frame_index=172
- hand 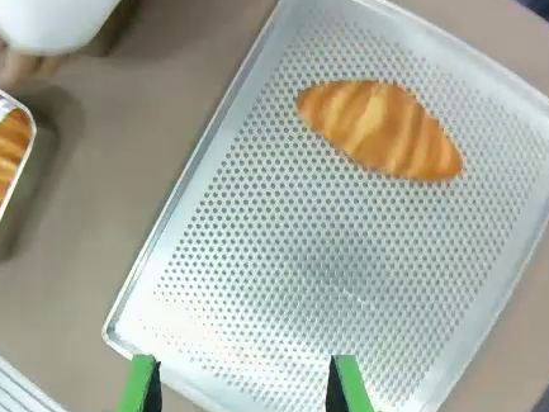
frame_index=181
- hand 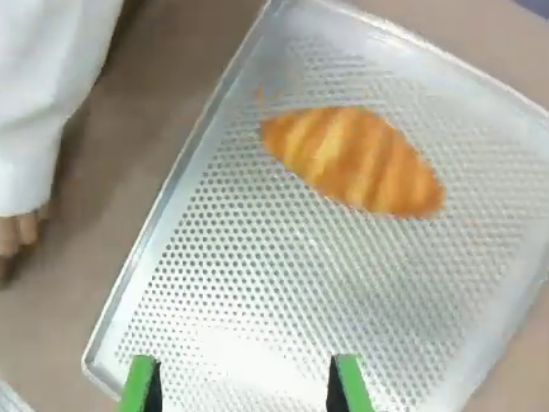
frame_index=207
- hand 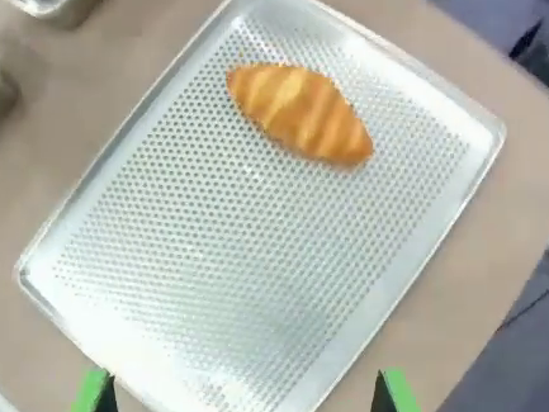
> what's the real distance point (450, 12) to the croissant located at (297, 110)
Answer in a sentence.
My estimate is 1322 millimetres.
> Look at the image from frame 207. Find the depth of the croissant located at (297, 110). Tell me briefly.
Somewhere near 384 millimetres.
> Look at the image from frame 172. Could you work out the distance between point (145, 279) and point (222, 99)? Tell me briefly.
Looks like 183 millimetres.
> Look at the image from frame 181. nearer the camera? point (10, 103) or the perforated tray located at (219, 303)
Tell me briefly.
Going with point (10, 103).
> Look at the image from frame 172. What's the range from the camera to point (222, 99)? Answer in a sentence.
The depth is 403 millimetres.
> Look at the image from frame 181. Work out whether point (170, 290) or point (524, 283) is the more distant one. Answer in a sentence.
Point (170, 290) is more distant.
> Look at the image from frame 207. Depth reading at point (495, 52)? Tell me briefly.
Estimated at 438 millimetres.
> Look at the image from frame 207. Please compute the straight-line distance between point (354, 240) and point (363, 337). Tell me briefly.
Best guess: 88 millimetres.
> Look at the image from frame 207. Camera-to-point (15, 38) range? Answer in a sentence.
I'd say 470 millimetres.
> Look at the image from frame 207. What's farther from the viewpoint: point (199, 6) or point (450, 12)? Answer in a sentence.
Point (450, 12) is farther.
